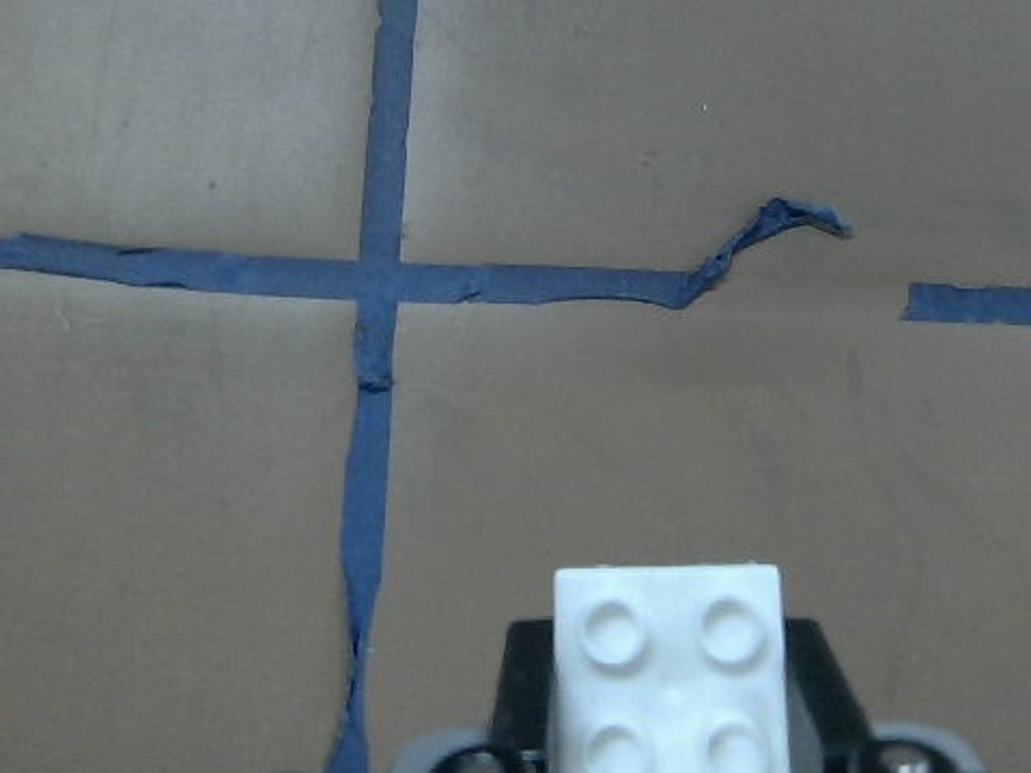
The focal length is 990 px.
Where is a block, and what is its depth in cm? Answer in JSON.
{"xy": [668, 698], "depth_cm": 13.4}
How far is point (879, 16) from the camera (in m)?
0.28
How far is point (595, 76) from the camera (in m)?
0.27
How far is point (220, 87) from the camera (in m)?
0.26
